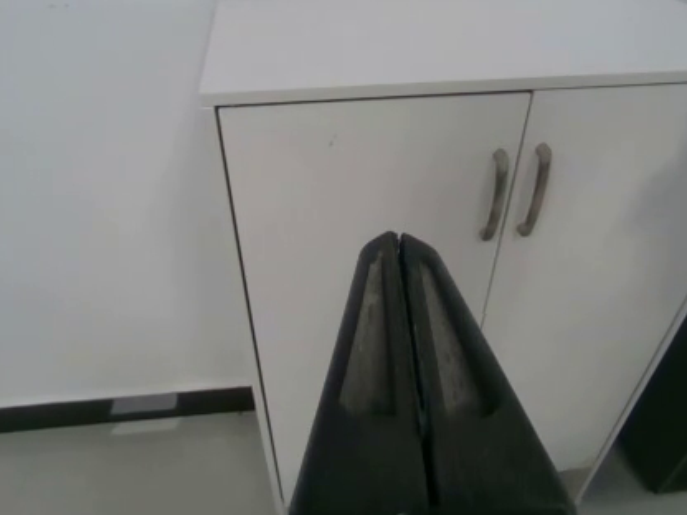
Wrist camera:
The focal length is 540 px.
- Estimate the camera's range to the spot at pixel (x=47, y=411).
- Approx. 1028 mm.
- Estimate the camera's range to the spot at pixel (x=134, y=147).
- Approx. 745 mm.
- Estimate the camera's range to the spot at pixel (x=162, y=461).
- Approx. 1010 mm.
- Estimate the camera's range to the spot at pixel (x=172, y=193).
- Approx. 795 mm.
